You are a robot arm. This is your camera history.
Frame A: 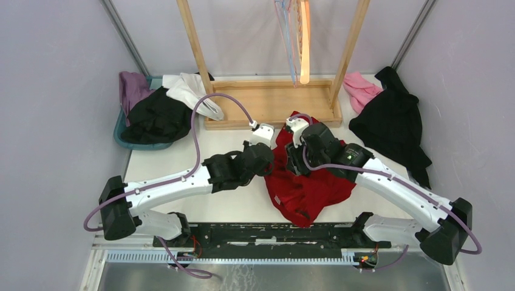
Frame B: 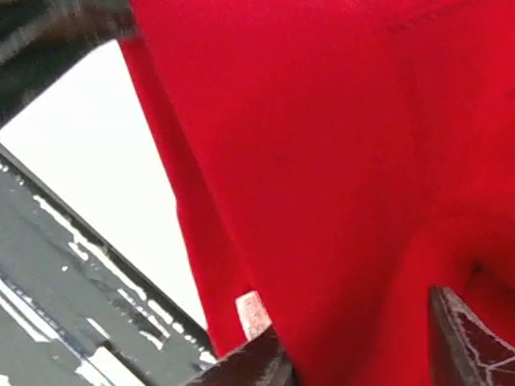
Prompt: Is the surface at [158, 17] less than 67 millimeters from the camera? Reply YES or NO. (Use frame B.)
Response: NO.

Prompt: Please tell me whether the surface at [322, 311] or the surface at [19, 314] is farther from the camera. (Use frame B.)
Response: It would be the surface at [19, 314].

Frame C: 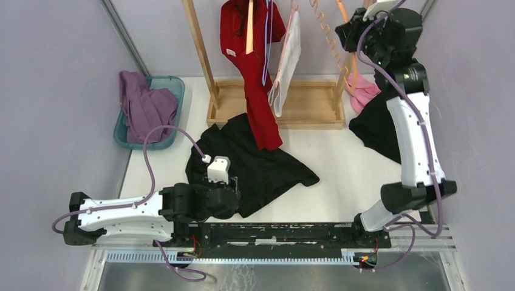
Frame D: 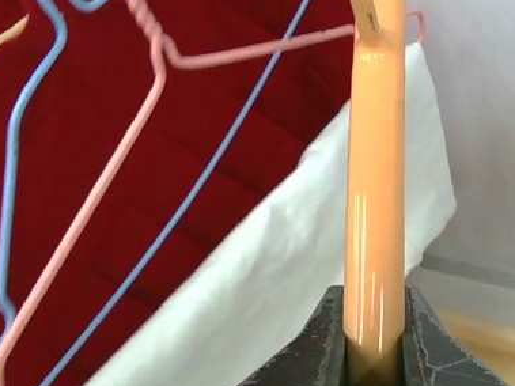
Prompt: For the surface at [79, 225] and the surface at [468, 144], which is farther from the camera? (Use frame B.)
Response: The surface at [79, 225] is farther.

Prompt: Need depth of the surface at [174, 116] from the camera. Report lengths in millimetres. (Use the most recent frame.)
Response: I'd say 394 millimeters.

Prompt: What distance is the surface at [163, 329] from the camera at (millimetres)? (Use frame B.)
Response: It's 372 millimeters away.

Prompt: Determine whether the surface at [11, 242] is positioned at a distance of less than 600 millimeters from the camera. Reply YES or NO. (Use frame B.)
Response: YES.

